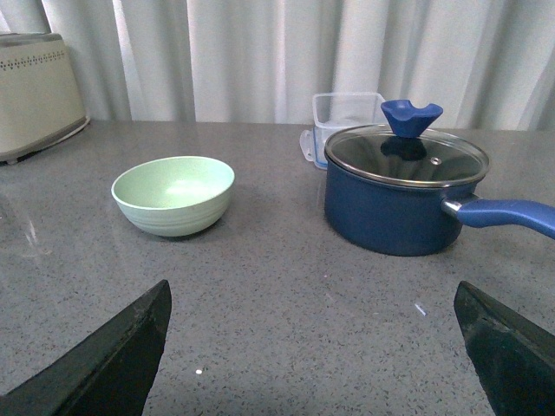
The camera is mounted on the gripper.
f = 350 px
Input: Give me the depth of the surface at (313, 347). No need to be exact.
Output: approximately 26 cm
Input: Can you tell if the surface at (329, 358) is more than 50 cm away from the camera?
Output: no
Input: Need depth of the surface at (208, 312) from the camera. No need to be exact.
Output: approximately 29 cm
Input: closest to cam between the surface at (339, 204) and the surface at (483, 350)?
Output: the surface at (483, 350)
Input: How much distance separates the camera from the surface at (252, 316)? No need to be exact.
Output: approximately 29 cm
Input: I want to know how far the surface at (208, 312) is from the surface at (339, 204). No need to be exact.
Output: approximately 18 cm
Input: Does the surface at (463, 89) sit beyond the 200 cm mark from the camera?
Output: no
